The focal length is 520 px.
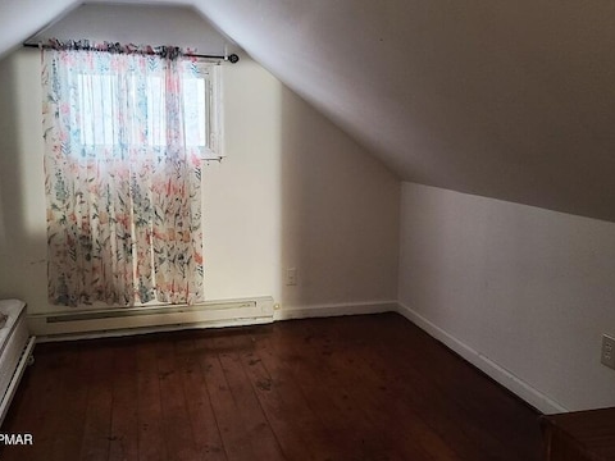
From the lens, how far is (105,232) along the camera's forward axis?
120 inches

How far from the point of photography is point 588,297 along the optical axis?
2.11m

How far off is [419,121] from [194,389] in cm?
166

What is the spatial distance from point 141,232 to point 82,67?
98cm

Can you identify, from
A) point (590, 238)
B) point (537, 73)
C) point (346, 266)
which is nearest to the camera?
point (537, 73)

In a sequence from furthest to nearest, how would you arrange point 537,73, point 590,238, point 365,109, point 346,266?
point 346,266
point 365,109
point 590,238
point 537,73

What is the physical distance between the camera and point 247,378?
8.90 ft

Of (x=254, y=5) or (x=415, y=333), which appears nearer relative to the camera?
(x=254, y=5)

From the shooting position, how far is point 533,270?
2.41 metres

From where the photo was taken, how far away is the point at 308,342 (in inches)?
126

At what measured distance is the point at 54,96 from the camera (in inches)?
113

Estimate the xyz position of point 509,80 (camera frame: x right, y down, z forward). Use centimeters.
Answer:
(58, -43, 150)

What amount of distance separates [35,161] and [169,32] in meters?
1.09

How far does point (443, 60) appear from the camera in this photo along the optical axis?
163 cm

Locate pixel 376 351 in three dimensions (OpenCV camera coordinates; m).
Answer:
(0.40, 0.71, 3.07)

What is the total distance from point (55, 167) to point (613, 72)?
272 cm

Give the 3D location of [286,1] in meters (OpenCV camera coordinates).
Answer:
(-0.08, -0.86, 1.96)

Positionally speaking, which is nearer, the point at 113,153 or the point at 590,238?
the point at 590,238

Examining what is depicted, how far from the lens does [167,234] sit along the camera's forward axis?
125 inches

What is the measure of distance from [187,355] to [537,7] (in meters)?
2.50

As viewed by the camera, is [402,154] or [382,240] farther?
[382,240]

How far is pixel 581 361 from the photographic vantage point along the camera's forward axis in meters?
2.16

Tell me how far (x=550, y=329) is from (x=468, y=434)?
592 millimetres
